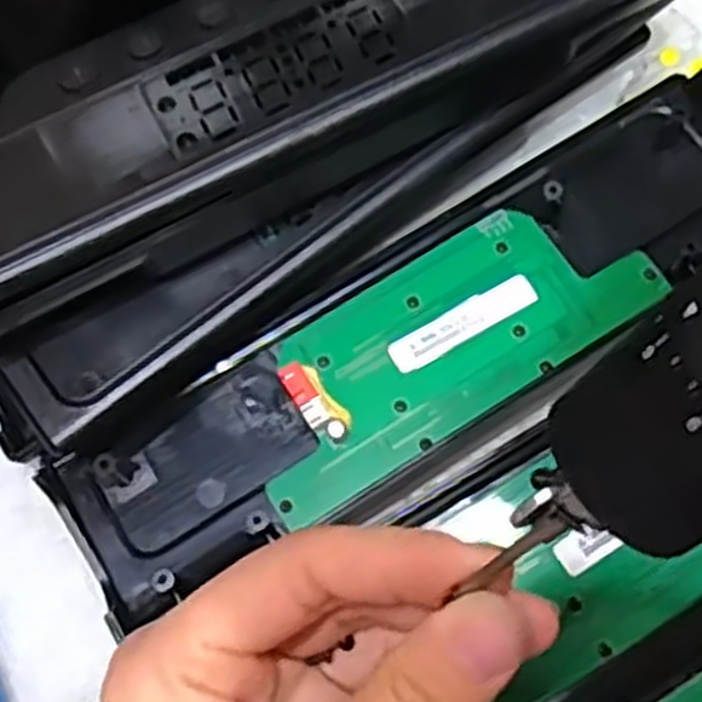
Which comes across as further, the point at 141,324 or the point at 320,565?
the point at 141,324

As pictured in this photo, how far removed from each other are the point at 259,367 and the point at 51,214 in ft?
0.265

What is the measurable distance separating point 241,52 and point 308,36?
20 millimetres

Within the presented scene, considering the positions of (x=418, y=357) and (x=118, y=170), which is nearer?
(x=118, y=170)

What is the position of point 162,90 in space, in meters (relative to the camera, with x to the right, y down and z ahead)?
(-0.053, -0.074, 0.273)

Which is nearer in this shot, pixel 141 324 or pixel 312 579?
pixel 312 579

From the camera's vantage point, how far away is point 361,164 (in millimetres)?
290

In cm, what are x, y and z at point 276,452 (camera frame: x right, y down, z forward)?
(-2.3, 3.1, 30.2)

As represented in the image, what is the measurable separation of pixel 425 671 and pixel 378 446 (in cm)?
10.8

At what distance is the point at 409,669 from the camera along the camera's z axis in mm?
190

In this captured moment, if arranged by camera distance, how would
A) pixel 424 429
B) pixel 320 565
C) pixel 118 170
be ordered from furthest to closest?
pixel 424 429 > pixel 118 170 > pixel 320 565

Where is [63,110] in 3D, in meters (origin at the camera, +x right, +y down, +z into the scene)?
(-0.082, -0.068, 0.275)

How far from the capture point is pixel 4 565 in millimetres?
297

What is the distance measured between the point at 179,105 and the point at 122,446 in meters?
0.105

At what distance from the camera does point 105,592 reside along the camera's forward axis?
0.286 metres

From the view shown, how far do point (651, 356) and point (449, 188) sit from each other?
0.194m

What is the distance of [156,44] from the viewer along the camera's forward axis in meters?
0.282

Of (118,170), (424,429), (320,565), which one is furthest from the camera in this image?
(424,429)

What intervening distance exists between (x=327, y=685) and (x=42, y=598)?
0.110 meters

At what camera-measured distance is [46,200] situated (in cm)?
26.6

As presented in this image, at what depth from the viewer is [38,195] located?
268mm

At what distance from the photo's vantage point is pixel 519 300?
0.989 feet

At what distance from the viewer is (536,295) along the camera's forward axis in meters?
0.302
